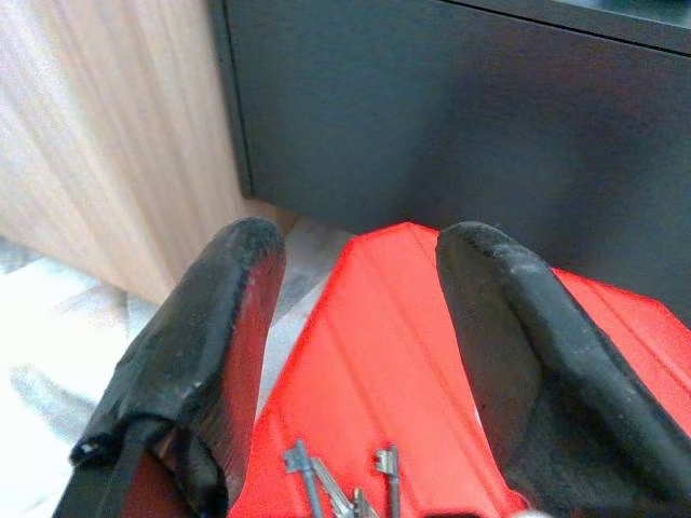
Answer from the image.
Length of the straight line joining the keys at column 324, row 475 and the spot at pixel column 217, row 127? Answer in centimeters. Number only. 45.0
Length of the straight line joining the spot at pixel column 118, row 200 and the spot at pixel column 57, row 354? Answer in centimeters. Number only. 43.3
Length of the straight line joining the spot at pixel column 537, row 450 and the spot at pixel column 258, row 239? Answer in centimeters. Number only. 5.8
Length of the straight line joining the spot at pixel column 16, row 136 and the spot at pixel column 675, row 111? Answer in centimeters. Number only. 61.8
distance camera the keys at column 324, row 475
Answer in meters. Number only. 0.225
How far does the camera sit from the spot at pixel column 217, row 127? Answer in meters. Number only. 0.552
